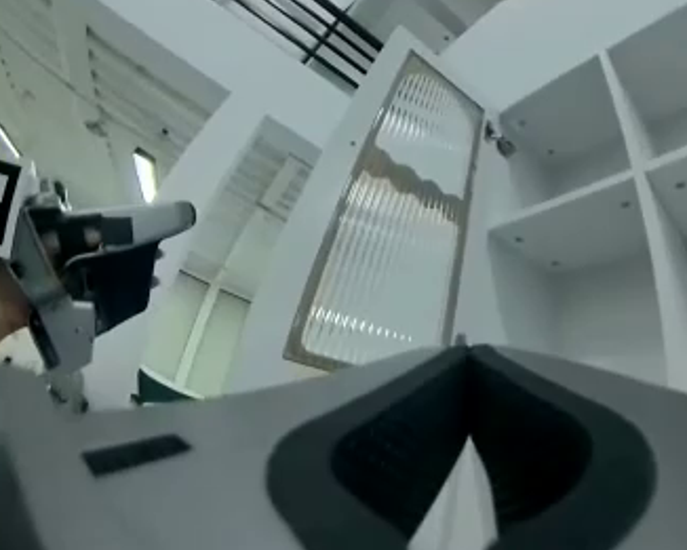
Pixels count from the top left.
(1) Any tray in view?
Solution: no
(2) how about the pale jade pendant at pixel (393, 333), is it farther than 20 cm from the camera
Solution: no pale jade pendant visible
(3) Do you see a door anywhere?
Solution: yes
